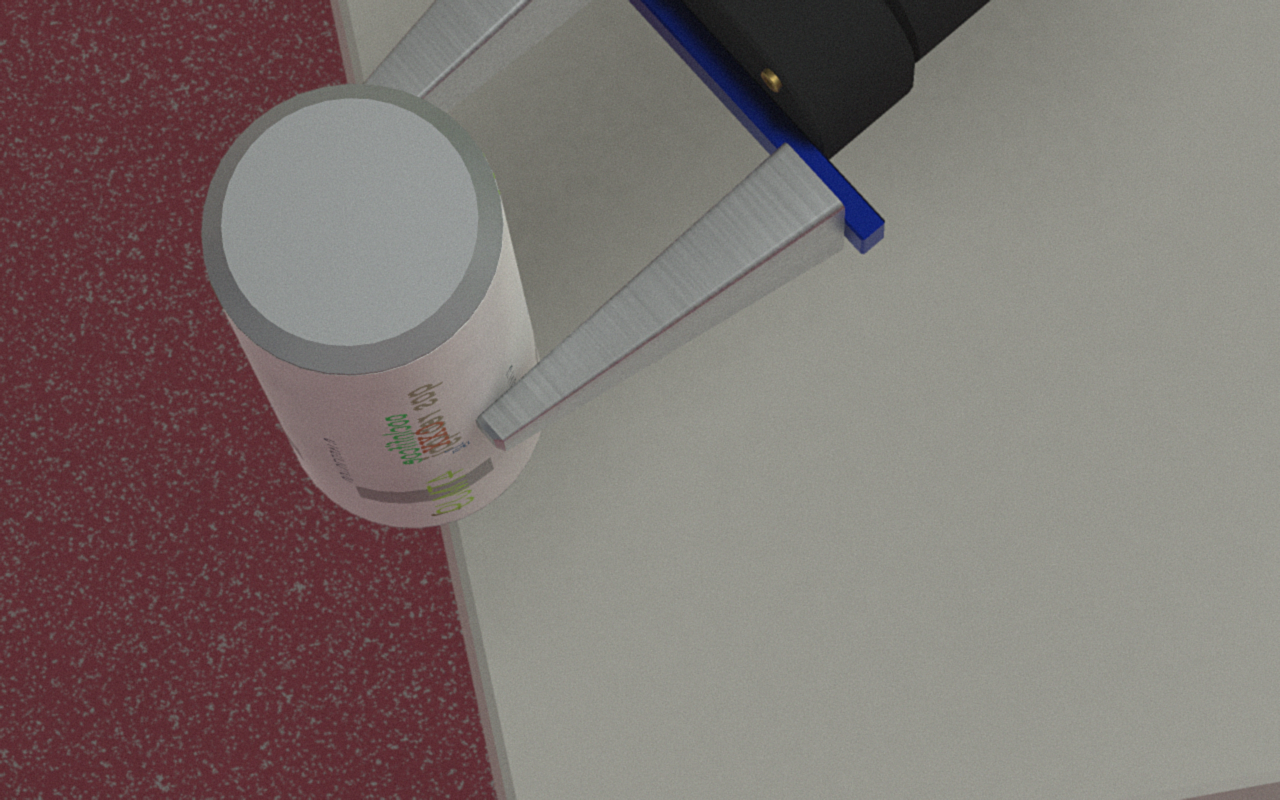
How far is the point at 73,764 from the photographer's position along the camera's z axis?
6.117ft

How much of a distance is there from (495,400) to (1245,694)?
9.72 inches

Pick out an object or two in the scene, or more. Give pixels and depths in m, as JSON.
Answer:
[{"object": "can", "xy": [374, 298], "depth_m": 0.743}]

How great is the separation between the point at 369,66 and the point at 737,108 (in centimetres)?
26.9

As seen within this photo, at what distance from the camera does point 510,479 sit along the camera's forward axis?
33.99 inches

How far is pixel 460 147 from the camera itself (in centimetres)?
75.0

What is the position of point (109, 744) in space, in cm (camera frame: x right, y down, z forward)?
(-23.1, 15.0, 187.0)

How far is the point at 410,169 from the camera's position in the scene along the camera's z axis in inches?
29.47

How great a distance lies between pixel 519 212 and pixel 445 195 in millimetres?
299

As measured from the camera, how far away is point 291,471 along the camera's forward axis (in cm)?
194.7

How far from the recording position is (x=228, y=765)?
1865 millimetres

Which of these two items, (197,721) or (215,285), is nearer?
(215,285)

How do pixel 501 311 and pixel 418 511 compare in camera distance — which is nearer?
pixel 501 311

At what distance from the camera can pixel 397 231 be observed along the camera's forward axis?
746mm

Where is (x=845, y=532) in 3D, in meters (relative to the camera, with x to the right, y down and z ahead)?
(0.048, 0.031, 0.998)

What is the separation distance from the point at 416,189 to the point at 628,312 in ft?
0.222

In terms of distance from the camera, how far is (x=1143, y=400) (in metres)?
1.019

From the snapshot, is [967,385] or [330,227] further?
[967,385]
